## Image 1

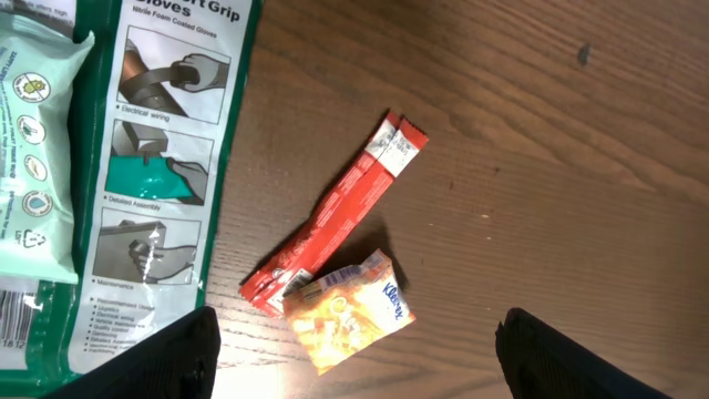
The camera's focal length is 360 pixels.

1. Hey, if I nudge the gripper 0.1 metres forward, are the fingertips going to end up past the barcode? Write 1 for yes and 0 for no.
1
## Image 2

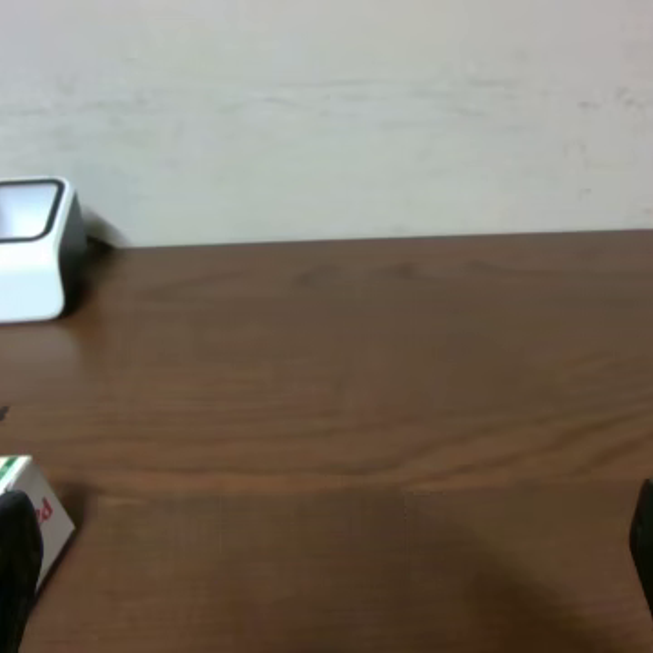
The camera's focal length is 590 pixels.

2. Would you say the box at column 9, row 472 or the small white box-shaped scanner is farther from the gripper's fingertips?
the small white box-shaped scanner
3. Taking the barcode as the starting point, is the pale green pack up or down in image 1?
up
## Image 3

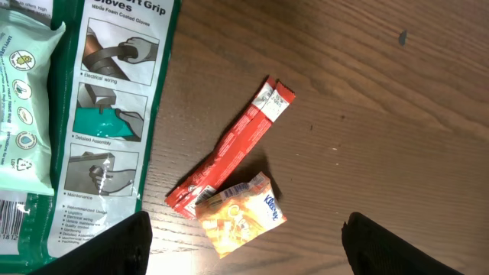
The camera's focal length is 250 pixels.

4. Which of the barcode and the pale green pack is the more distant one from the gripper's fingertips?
the barcode
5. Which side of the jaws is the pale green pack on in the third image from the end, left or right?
left
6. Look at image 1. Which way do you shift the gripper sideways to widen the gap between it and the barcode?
right
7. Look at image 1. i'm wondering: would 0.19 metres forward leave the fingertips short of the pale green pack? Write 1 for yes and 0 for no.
0
